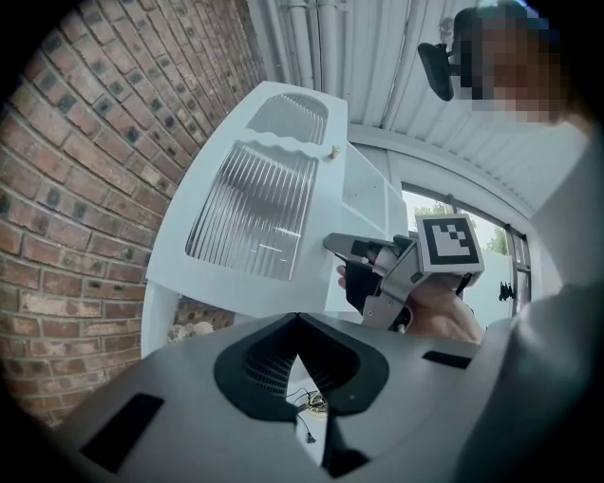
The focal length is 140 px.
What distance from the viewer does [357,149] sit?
4.145 ft

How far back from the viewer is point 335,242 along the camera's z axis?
7.38 inches

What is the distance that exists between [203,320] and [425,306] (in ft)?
2.88

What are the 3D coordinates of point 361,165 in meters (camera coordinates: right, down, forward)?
(0.286, -0.366, 0.614)

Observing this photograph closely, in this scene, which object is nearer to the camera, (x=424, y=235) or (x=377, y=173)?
(x=424, y=235)

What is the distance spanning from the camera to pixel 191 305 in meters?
0.53

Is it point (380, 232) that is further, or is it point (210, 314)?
point (210, 314)

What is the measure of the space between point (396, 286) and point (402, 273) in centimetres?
1.3

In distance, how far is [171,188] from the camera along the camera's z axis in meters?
0.37

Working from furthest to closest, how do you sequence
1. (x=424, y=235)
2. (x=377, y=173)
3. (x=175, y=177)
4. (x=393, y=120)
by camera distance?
(x=393, y=120)
(x=377, y=173)
(x=175, y=177)
(x=424, y=235)

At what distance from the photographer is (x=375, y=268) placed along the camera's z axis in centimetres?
15.1

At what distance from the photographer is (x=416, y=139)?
1.11 metres

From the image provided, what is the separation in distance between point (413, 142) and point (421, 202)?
2.320ft

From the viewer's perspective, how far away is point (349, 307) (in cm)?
41.6

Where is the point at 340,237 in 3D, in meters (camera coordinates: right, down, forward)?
(0.051, -0.005, 0.185)

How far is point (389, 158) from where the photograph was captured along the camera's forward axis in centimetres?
119.9

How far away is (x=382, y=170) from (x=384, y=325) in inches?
57.11

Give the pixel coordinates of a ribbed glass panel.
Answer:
[252, 213]
